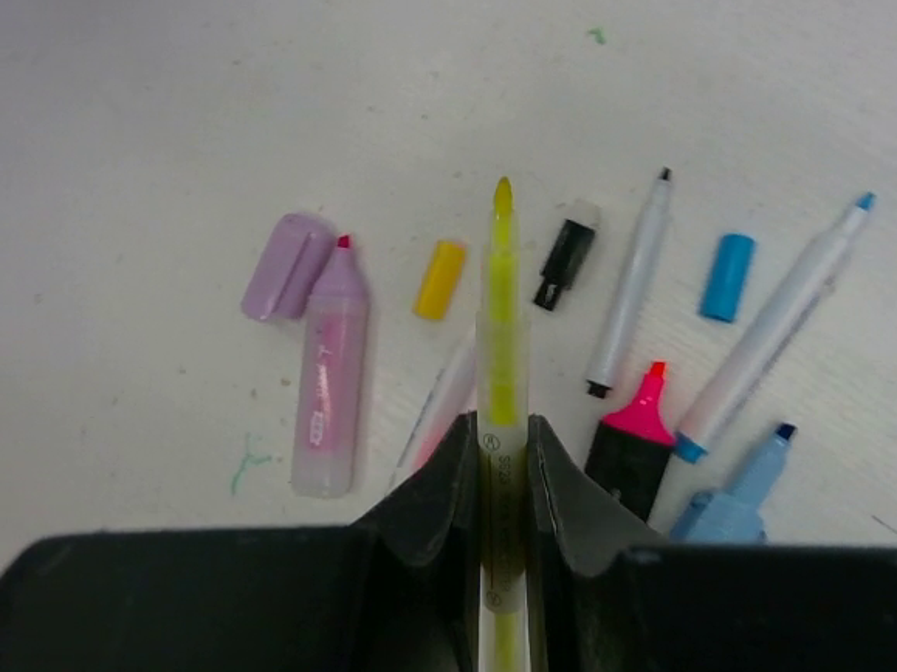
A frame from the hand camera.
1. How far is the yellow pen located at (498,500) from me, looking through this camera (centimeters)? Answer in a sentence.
The yellow pen located at (498,500) has a depth from the camera of 12.0 cm.
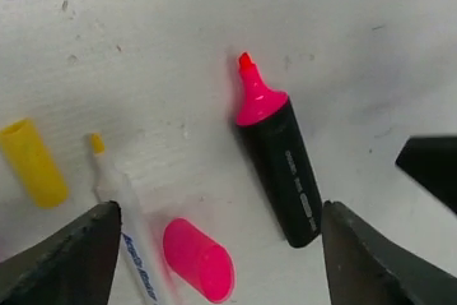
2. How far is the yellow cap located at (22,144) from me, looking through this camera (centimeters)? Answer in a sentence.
The yellow cap located at (22,144) has a depth from the camera of 16.7 cm.
